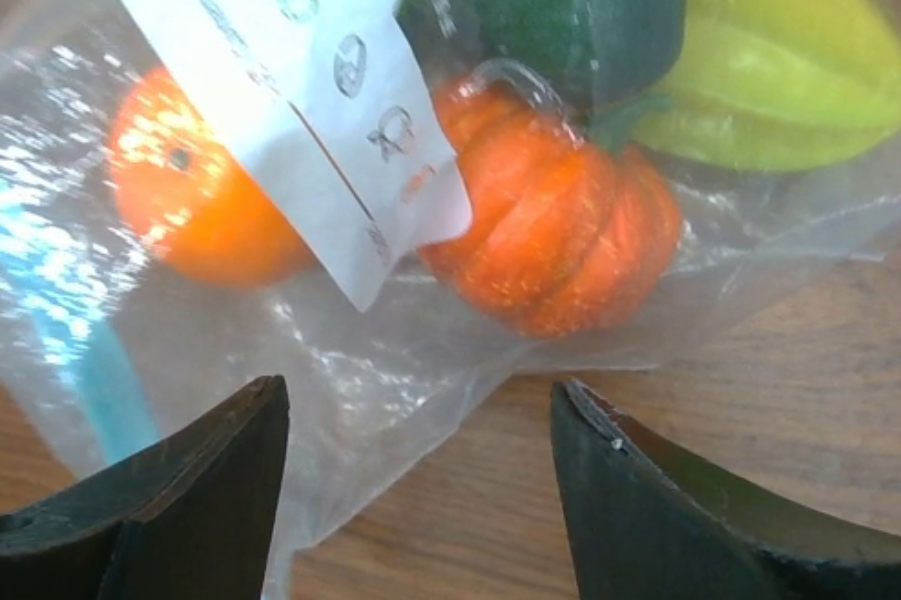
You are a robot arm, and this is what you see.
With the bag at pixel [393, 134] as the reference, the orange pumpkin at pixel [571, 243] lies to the right in the picture.
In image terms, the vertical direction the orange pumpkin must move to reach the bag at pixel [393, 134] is up.
